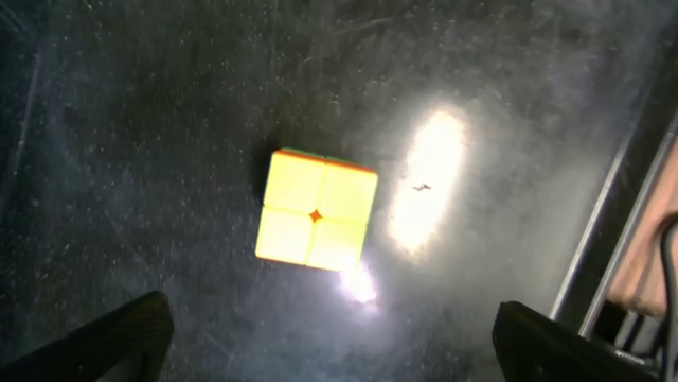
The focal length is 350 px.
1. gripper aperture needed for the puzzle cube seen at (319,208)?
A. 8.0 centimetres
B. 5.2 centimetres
B.
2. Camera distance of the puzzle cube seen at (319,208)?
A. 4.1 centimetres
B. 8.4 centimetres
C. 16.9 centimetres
C.
